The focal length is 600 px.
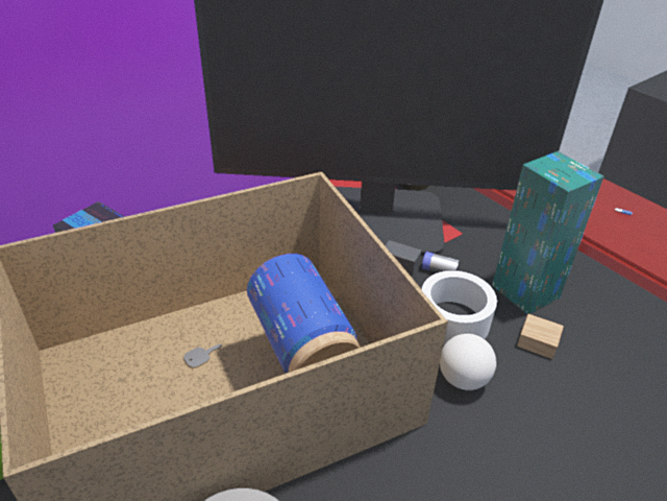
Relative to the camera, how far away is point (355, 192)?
3.445ft

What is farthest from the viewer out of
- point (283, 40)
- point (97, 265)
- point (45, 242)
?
point (283, 40)

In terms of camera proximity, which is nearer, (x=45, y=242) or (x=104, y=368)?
(x=45, y=242)

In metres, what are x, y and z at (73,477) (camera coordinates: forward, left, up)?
(0.486, 0.211, -0.184)

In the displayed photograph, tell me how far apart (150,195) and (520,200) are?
0.821 meters

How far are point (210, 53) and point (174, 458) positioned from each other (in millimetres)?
552

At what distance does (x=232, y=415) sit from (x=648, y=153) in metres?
2.241

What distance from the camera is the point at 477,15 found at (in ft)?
2.559

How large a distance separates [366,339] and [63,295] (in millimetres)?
383

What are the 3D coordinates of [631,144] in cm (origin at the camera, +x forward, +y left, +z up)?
(232.9, -115.6, 41.1)

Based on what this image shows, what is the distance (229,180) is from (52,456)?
3.276 ft

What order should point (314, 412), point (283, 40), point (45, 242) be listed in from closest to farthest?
point (314, 412) < point (45, 242) < point (283, 40)

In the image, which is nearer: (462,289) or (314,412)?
(314,412)

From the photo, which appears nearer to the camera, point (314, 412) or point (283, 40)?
point (314, 412)

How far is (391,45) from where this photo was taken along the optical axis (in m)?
0.812

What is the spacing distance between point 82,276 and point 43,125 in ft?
1.580

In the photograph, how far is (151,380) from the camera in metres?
0.732

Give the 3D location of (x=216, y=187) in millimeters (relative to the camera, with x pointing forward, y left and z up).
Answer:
(1395, 273, 147)

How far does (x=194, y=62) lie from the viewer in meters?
1.197

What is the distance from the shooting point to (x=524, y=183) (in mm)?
764

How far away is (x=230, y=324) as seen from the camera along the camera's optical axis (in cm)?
80.8

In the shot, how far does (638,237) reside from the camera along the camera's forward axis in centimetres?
165.7

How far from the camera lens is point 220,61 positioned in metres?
0.842
